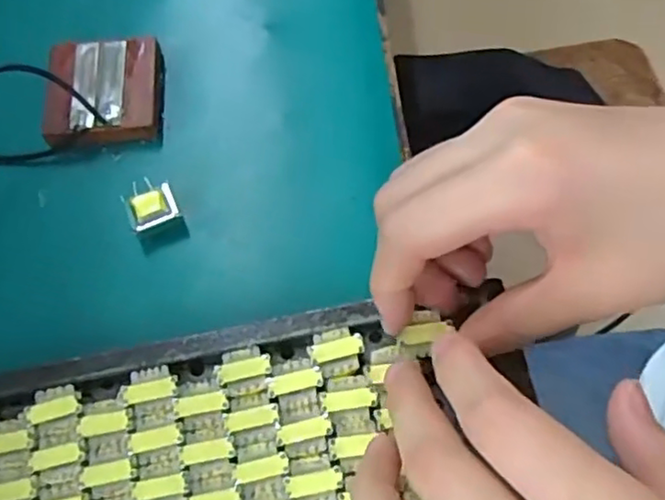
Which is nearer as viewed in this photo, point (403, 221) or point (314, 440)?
point (403, 221)

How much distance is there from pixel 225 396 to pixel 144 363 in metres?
0.034

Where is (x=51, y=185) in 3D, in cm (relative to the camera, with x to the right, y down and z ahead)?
(-12.3, -2.8, 28.5)

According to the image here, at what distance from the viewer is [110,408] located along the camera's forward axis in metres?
0.230

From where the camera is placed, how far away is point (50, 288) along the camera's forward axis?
267mm

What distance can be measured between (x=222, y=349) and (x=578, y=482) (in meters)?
0.134

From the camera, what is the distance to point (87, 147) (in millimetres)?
288

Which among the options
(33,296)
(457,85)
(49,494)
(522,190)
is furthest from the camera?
(457,85)

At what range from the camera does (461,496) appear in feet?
0.540

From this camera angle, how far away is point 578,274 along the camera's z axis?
0.200m

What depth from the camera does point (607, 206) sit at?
7.31 inches

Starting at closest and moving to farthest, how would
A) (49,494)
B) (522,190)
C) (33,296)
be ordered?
(522,190) → (49,494) → (33,296)

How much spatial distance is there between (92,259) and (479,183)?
0.170m

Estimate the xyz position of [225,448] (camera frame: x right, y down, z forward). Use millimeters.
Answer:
(-37, 69, 225)

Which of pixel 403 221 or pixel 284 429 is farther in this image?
pixel 284 429

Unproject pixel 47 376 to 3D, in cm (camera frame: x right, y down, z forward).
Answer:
(-10.5, 4.6, 24.0)

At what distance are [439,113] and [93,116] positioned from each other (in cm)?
37.8

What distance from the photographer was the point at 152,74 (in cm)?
29.2

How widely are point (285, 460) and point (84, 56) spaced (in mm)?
197

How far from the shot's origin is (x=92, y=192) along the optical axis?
286mm

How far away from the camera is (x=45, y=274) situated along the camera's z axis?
10.63 inches

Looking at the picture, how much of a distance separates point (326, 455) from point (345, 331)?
0.044 m
